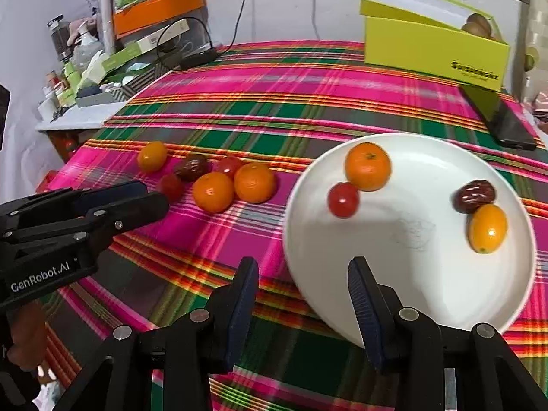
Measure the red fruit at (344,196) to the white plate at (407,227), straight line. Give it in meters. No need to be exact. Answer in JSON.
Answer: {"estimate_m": 0.05}
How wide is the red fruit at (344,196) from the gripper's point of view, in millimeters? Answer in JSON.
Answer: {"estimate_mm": 24}
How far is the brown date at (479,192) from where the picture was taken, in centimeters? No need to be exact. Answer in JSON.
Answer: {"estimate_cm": 18}
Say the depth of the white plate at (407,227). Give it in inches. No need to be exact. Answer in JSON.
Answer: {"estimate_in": 8}
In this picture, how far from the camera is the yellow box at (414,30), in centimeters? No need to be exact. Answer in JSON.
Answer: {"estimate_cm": 36}
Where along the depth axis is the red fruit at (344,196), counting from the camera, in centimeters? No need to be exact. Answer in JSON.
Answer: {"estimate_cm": 19}
